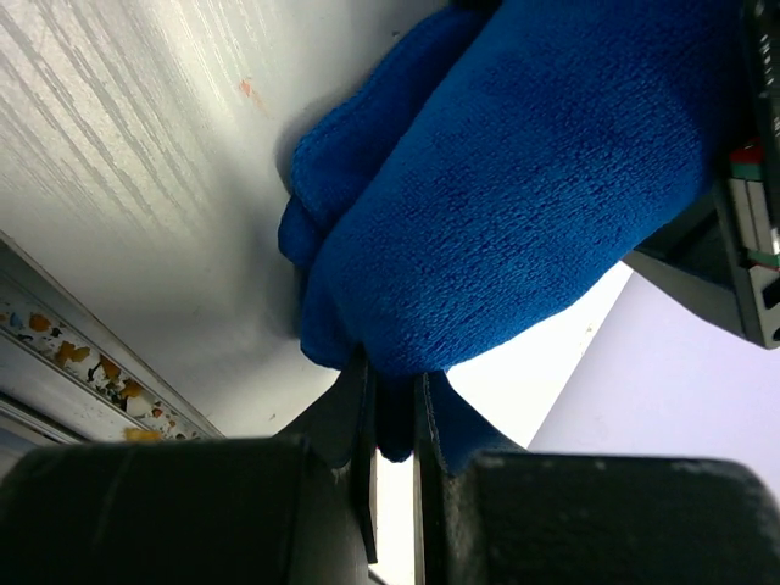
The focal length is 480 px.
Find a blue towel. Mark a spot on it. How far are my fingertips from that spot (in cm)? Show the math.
Where the fingertips would meet: at (395, 358), depth ≈ 14.9 cm
Blue towel: at (513, 149), depth ≈ 10.4 cm
Ahead = object depth - fingertip depth = 10.4 - 14.9 = -4.5 cm
Right of the fingertips ≈ 2.6 cm
Down from the fingertips ≈ -5.1 cm
Straight-line distance = √(ahead² + right² + down²) = √((-4.5)² + 2.6² + (-5.1)²) = 7.3 cm
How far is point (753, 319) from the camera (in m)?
0.120
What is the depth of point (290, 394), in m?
0.165
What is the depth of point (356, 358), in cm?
12.6
